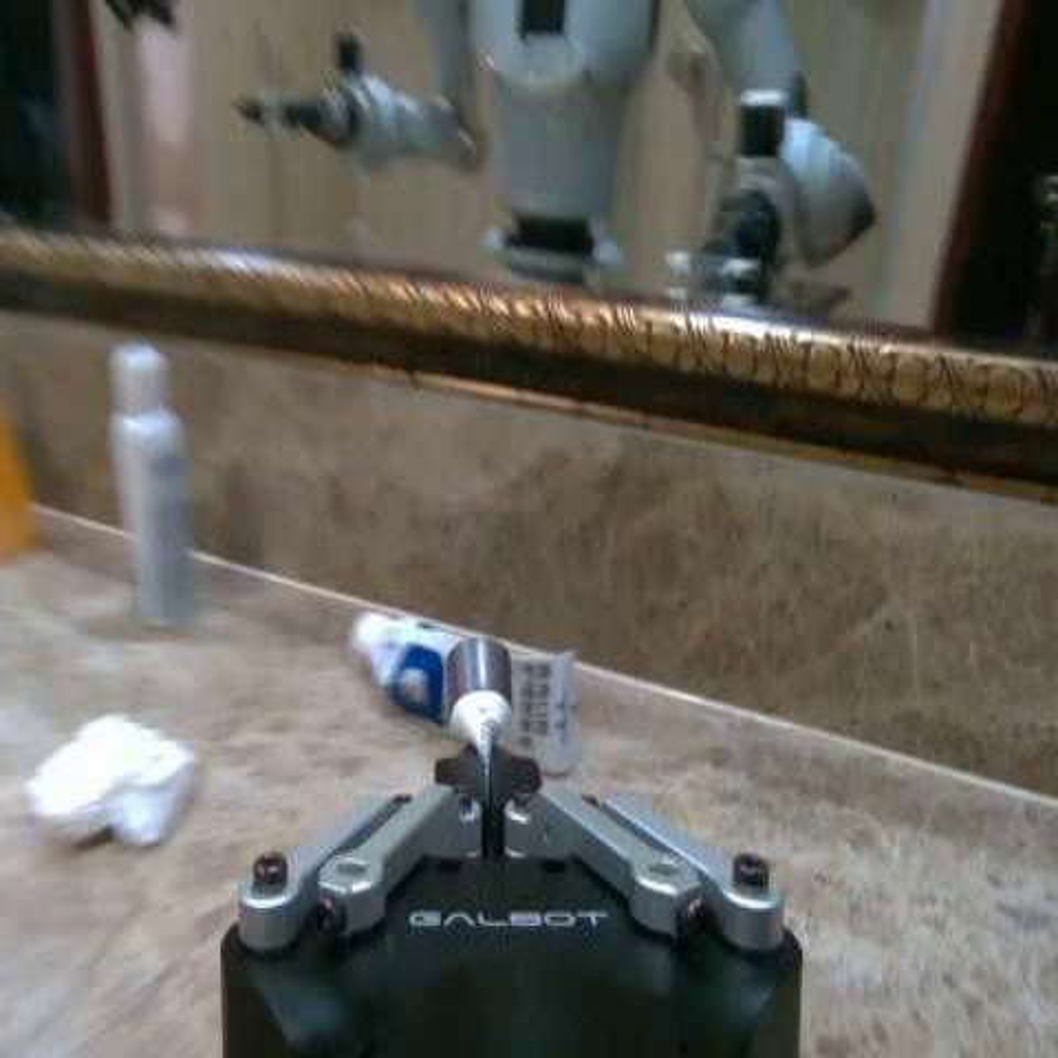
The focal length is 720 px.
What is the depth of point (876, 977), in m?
0.304
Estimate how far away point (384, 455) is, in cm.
47.4
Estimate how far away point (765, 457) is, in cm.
38.4
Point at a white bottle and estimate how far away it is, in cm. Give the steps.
Location: (148, 441)
Opposite edges: (119, 489), (187, 482)
Size in pixels = sqrt((187 - 119)**2 + (489 - 482)**2) = 68 px
Real size ~ 4.2 cm
Distance from the camera = focal length * real size / size in pixels = 720 * 4.2 / 68 = 44.5 cm
